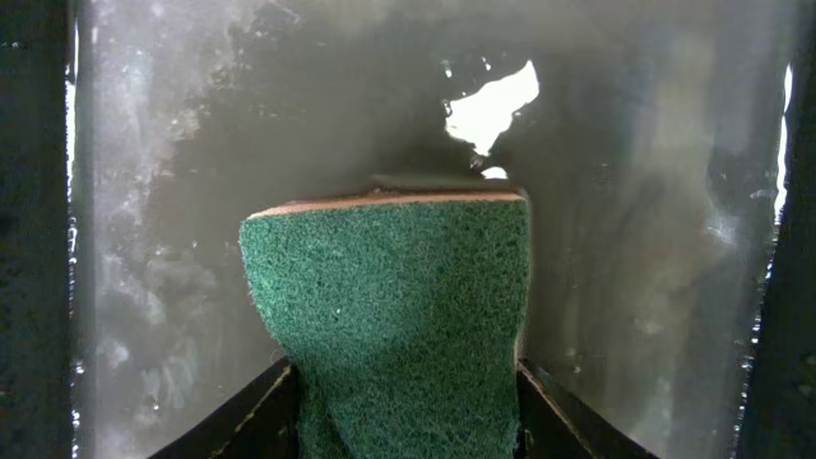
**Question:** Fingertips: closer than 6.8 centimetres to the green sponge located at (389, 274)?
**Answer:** yes

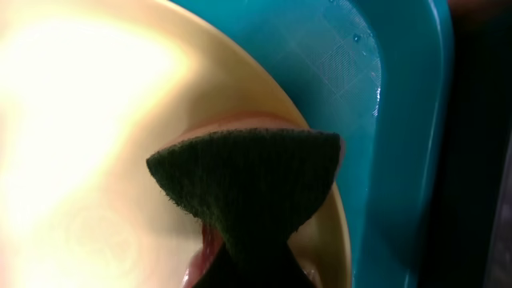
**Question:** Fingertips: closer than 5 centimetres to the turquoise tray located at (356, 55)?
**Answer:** no

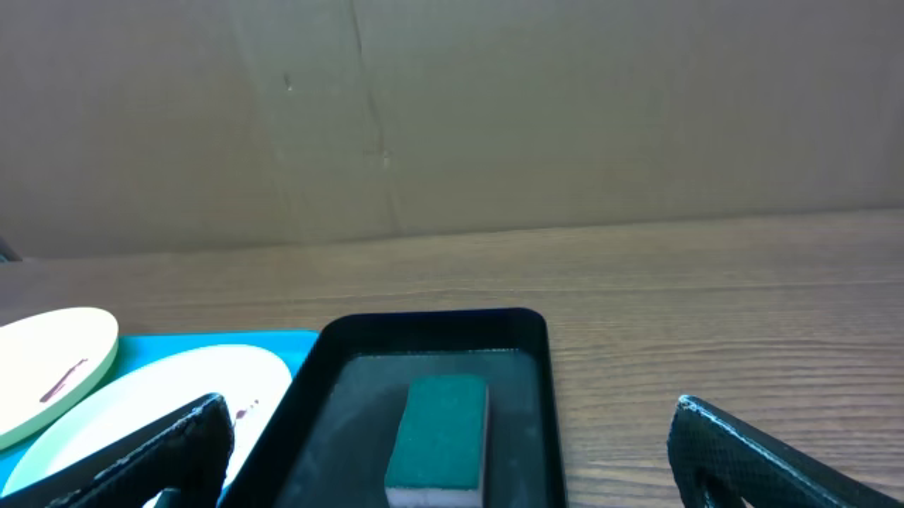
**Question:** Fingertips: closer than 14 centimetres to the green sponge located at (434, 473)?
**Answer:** no

